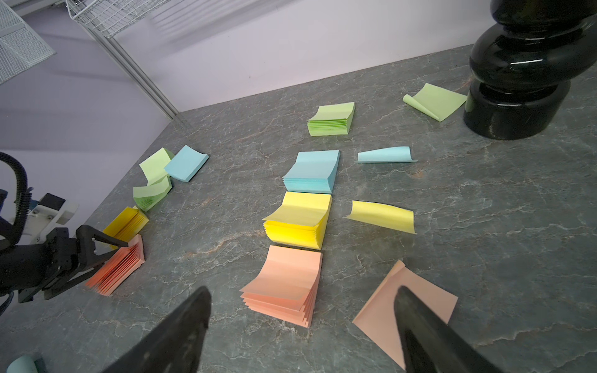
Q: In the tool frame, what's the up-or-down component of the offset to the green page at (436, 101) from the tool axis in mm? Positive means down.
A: -43
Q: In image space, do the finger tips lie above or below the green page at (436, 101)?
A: below
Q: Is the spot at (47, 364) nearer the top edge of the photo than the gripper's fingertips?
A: no
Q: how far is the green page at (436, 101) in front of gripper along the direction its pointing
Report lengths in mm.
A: 308
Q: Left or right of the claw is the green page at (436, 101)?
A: right
